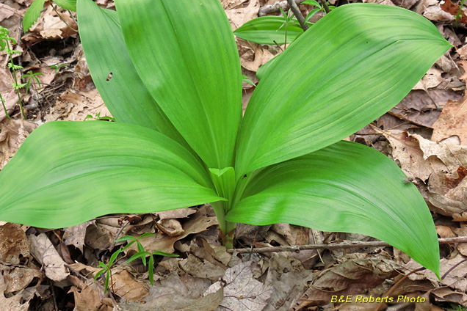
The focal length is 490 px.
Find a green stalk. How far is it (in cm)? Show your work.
Pixel: (223, 207)
Endpoints: (223, 169), (227, 248)
Span in the image = sqrt((227 - 223)^2 + (248 - 169)^2) = 79 px
Physical span ≈ 7.0 cm
Distance = focal length * physical span / span in the image = 490 * 7.0 / 79 = 43.4 cm
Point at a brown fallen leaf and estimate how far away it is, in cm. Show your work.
Pixel: (348, 279)
Endpoints: (295, 304), (392, 260)
Span in the image = sqrt((392 - 295)^2 + (304 - 260)^2) = 107 px
Physical span ≈ 9.4 cm
Distance = focal length * physical span / span in the image = 490 * 9.4 / 107 = 43.0 cm
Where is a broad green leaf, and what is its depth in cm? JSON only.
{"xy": [93, 176], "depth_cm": 35.5}
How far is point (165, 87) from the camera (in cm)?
43.3
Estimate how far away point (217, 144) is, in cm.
44.2
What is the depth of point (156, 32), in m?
0.435
